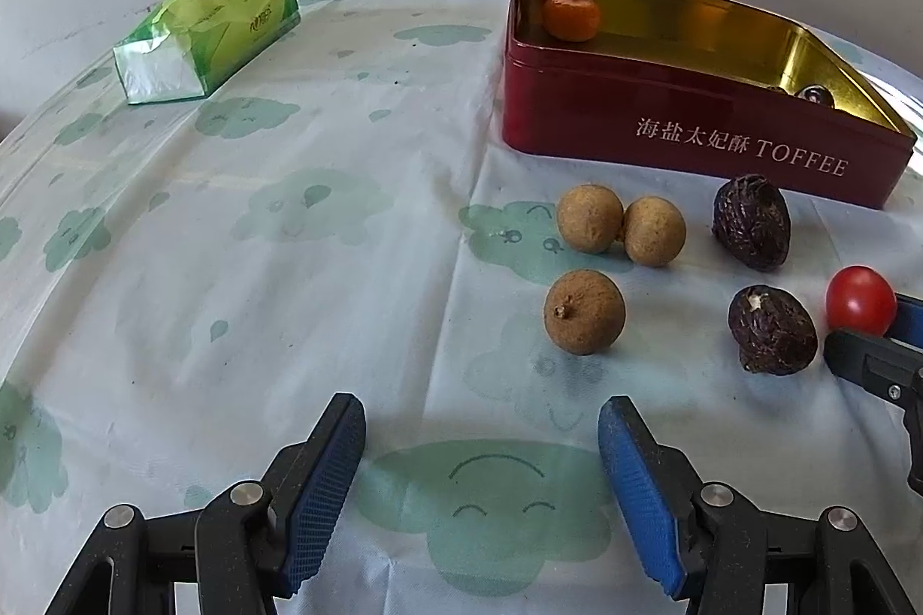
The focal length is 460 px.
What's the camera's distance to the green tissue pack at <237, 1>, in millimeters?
256 millimeters

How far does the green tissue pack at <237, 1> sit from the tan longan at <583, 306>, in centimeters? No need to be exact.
32 centimeters

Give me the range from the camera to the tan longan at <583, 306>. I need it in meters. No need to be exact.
0.13 meters

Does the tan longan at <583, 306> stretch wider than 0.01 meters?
yep

